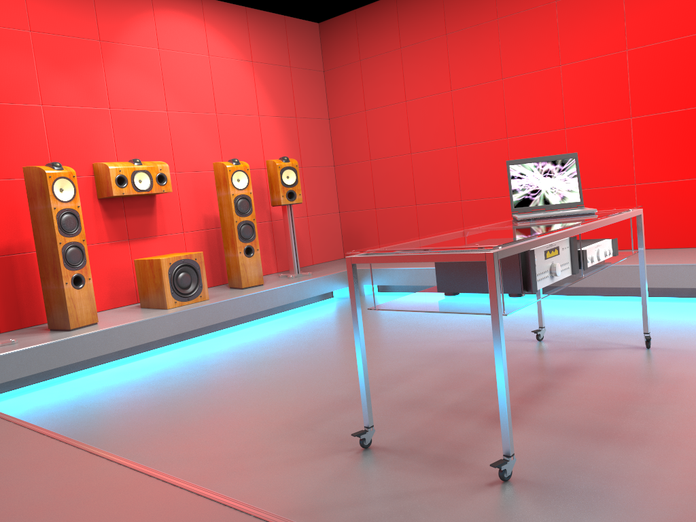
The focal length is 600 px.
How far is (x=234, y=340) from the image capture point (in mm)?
4153

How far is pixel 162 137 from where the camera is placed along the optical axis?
4.89 m

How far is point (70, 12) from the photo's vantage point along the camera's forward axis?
4.34 metres

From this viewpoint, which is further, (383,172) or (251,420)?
(383,172)

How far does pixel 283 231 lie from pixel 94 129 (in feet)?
6.64

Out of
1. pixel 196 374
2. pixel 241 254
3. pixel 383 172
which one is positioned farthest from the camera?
pixel 383 172

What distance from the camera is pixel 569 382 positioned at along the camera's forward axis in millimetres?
2556

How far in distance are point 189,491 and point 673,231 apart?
4225mm

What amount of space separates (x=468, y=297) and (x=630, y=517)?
0.85 m

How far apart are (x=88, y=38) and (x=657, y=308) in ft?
14.3

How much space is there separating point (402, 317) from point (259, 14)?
3.32 meters

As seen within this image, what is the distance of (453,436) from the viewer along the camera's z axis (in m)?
2.12

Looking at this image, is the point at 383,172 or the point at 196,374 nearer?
the point at 196,374

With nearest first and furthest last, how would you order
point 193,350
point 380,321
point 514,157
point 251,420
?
point 251,420 → point 193,350 → point 380,321 → point 514,157

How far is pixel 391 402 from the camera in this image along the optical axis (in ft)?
8.38

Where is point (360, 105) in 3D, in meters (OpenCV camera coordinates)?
(0.13, -1.59, 6.14)

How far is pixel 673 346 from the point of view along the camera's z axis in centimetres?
290

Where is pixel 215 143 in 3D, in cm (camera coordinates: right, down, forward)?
(-116, -103, 530)

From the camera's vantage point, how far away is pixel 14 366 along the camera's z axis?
3276 millimetres

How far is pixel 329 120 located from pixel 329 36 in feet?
2.80

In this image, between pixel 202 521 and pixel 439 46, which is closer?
pixel 202 521

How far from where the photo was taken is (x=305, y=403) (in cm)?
266

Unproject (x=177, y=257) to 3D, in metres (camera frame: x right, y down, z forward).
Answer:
(-1.21, -0.03, 4.27)
